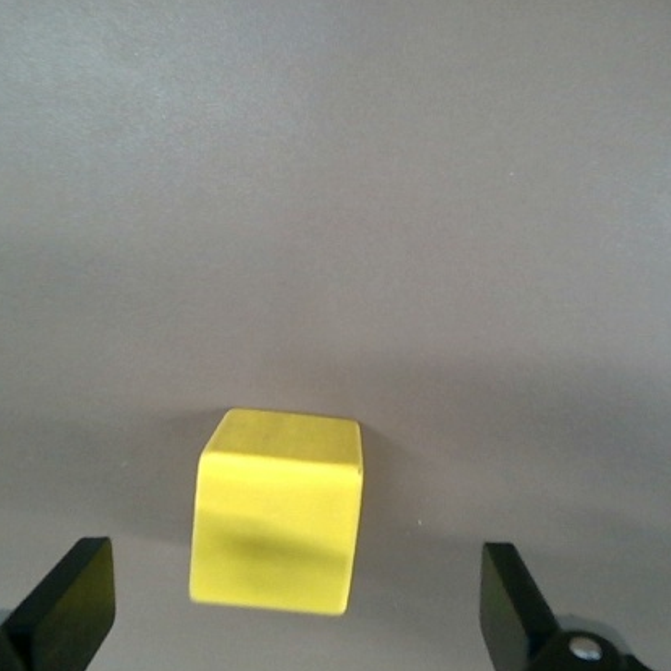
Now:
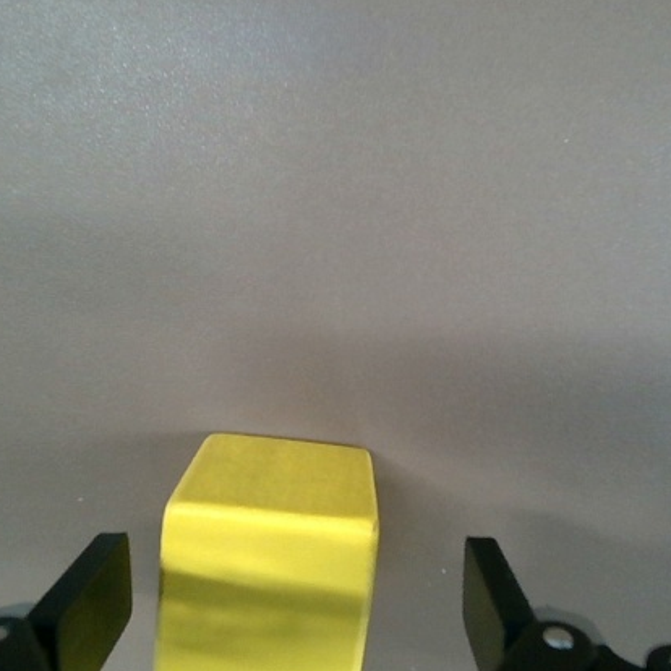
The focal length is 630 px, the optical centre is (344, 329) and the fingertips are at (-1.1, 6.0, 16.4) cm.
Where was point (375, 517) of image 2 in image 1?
[360, 465]
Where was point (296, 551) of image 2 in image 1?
[299, 489]
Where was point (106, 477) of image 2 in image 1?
[146, 444]
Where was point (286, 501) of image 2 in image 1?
[291, 453]
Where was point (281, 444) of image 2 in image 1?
[287, 416]
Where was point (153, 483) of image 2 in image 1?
[183, 449]
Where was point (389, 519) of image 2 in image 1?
[376, 478]
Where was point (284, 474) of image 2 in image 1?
[290, 435]
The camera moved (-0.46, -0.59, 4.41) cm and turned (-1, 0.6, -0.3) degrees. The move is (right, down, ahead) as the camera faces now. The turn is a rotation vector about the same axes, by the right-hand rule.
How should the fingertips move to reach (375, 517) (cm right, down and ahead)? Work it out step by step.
Same point in image 1: (360, 465)
Lens distortion: small
Without the rotation = (360, 465) rotated by (1, -0.6, 0.3) degrees = (353, 454)
Disparity in y = 454 - 517 = -63 px
Pixels from centre = 454 - 329 = 125 px
Depth = (focal length × move down - pixels from centre × move ahead) / disparity = (630 × (-0.59) - 125 × 4.41) / (-63) = (-371.7 - 551.25) / (-63) = -922.95 / (-63) = 14.7 cm
Right of the camera = (x - centre x) × depth / focal length = (375 - 344) × 14.7 / 630 = 0.7 cm
Down from the camera = (y - centre y) × depth / focal length = (517 - 329) × 14.7 / 630 = 4.4 cm
From the fingertips = (right, down, depth) - fingertips = (0.7, 4.4, 14.7) - (-1.1, 6.0, 16.4) = (1.8, -1.6, -1.7) cm
Between the fingers? maybe
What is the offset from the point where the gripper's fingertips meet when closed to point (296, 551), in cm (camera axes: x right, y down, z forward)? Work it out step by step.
Same point in image 1: (299, 489)
Lens distortion: small
Without the rotation = (299, 489) rotated by (1, -0.6, 0.3) degrees = (292, 477)
Disparity in y = 477 - 551 = -74 px
Pixels from centre = 477 - 329 = 148 px
Depth = (focal length × move down - pixels from centre × move ahead) / disparity = (630 × (-0.59) - 148 × 4.41) / (-74) = (-371.7 - 652.68) / (-74) = -1024.38 / (-74) = 13.8 cm
Right of the camera = (x - centre x) × depth / focal length = (296 - 344) × 13.8 / 630 = -1.1 cm
Down from the camera = (y - centre y) × depth / focal length = (551 - 329) × 13.8 / 630 = 4.9 cm
From the fingertips = (right, down, depth) - fingertips = (-1.1, 4.9, 13.8) - (-1.1, 6.0, 16.4) = (0.0, -1.1, -2.6) cm
Between the fingers? maybe
